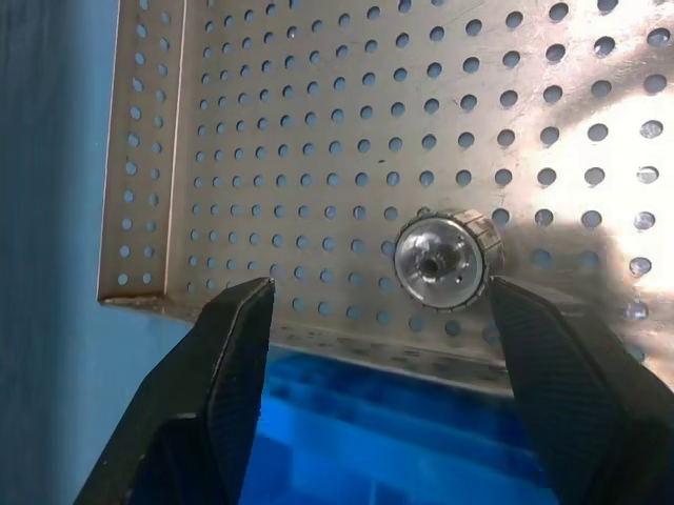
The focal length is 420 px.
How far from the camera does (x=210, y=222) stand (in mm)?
239

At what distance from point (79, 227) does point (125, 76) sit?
0.469 ft

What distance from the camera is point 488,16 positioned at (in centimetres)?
16.2

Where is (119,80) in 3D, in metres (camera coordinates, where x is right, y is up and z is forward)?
(-0.117, 0.096, 0.221)

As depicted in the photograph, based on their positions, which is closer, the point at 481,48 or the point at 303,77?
the point at 481,48

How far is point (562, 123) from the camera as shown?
14.9 cm

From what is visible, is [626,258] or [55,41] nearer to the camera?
[626,258]

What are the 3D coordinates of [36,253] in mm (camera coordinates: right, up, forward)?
(-254, 3, 345)

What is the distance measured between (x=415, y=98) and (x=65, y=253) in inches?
11.59

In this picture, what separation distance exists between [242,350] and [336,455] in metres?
0.083

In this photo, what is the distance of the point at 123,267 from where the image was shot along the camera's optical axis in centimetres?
23.0

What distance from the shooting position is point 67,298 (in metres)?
0.320

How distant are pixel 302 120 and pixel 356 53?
0.134 feet

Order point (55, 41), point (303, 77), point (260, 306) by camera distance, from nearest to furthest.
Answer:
point (260, 306), point (303, 77), point (55, 41)

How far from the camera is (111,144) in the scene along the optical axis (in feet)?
0.720

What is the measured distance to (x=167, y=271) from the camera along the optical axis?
25.3 centimetres

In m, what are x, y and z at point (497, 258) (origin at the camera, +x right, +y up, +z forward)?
(0.061, -0.001, 0.154)

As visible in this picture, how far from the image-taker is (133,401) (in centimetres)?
6.3

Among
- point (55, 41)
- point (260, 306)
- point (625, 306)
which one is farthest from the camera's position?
point (55, 41)

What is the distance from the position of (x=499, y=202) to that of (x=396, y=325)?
6.7 centimetres

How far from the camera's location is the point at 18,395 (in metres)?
0.364

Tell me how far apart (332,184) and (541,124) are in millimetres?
93
